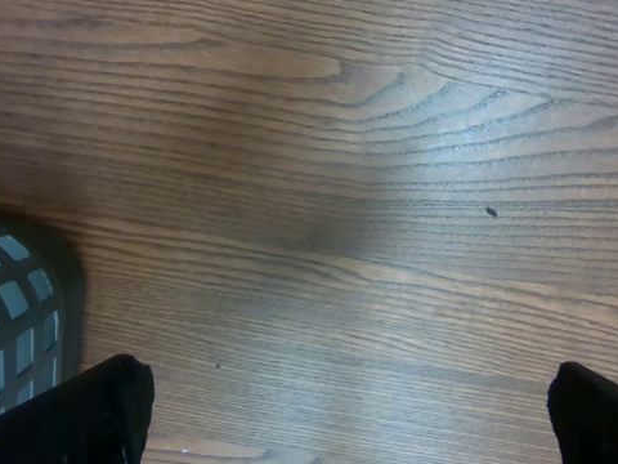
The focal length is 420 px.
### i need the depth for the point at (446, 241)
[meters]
about 0.271 m

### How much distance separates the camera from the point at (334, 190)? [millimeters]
about 270 mm

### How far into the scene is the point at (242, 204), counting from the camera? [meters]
about 0.279 m

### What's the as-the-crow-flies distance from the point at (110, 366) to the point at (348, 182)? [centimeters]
about 20.0 cm

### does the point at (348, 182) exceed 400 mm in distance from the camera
nope

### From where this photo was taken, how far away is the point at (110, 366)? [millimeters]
about 89 mm

